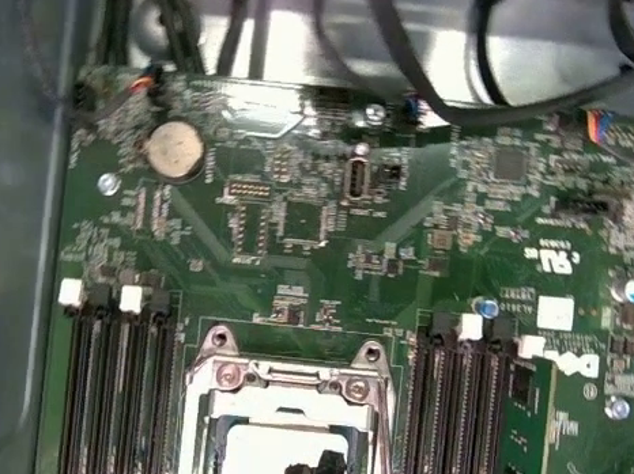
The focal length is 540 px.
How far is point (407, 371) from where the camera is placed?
0.199 metres

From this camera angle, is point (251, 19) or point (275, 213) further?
point (251, 19)

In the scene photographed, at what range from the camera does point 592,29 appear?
229 millimetres

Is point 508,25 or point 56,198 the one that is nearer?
point 56,198

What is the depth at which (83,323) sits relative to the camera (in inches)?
7.35

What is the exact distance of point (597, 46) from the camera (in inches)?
9.00

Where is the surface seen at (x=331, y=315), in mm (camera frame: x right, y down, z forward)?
(5, 29, 199)

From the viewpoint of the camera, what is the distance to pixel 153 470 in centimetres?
18.8

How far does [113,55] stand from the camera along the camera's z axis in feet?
0.704

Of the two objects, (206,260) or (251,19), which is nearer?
(206,260)

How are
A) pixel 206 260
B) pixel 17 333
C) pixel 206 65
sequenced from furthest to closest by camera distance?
1. pixel 206 65
2. pixel 206 260
3. pixel 17 333

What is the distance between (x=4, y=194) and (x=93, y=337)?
6.0cm

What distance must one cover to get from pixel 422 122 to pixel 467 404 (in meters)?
0.105

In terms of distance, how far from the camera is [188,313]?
19.5cm

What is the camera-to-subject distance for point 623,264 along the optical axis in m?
0.209

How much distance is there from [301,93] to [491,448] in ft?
0.485

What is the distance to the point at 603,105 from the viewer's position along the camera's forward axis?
223 mm

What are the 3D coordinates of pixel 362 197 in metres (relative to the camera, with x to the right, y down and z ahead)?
(0.017, -0.014, 0.203)

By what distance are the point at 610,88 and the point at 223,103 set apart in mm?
138

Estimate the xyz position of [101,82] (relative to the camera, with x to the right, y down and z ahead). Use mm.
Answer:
(-80, -58, 199)

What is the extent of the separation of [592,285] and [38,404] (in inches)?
8.27

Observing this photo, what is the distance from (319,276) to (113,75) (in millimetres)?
107

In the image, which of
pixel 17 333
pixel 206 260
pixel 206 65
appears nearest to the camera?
pixel 17 333
